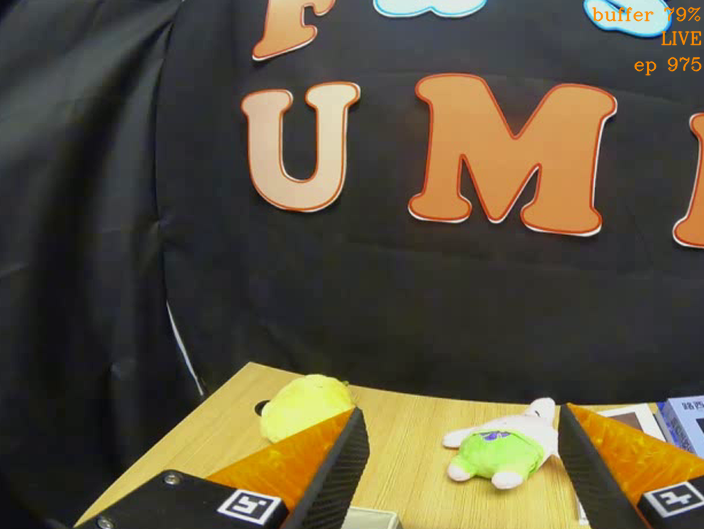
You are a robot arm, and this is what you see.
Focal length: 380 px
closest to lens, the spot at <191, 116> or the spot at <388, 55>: spot at <388, 55>
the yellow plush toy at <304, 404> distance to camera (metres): 0.566
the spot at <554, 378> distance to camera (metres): 0.690
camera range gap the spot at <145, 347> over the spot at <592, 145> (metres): 0.411
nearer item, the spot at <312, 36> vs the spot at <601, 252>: spot at <601, 252>
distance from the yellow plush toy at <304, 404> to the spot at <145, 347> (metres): 0.651
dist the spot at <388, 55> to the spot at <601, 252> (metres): 0.608
